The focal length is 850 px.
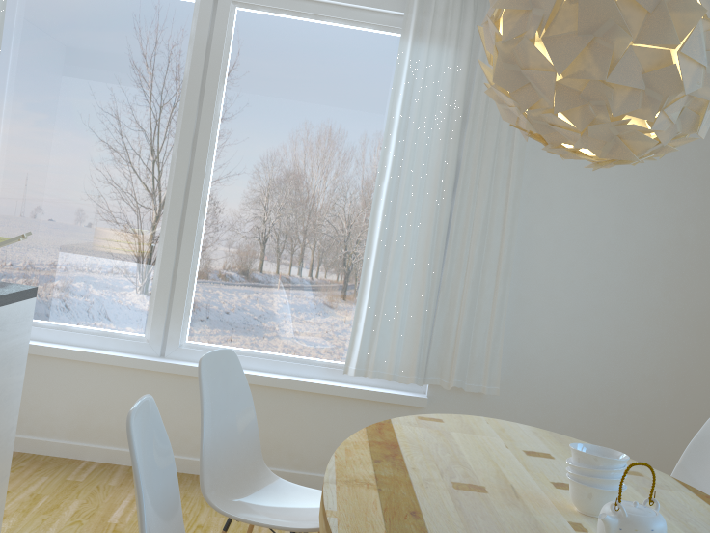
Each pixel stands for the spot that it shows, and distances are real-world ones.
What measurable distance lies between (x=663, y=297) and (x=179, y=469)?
2626 mm

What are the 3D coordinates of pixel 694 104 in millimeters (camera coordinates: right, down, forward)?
(753, -358, 1858)

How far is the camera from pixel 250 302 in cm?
444

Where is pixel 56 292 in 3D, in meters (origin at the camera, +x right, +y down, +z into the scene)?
(-1.52, 0.13, 4.40)

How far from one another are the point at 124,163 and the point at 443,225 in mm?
1650

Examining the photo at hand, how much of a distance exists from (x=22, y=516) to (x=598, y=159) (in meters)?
2.73

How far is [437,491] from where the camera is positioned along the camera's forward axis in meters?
2.18

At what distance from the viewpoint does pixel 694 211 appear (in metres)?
4.40

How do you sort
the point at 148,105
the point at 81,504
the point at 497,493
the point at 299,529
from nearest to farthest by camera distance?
the point at 497,493, the point at 299,529, the point at 81,504, the point at 148,105

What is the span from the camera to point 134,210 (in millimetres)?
4392

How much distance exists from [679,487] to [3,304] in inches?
89.2

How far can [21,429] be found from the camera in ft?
14.2

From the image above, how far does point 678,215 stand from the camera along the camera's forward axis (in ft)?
14.4

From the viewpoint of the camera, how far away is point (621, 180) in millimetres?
4377

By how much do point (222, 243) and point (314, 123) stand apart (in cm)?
78

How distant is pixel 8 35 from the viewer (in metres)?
4.32

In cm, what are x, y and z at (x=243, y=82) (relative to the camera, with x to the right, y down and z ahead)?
(-57, -95, 437)

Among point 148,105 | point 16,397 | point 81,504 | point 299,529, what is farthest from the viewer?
point 148,105

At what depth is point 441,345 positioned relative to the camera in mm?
4308

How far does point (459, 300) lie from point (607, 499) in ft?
7.25

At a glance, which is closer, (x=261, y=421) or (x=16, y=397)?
(x=16, y=397)

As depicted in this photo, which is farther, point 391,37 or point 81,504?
point 391,37

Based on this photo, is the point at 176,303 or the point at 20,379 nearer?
the point at 20,379
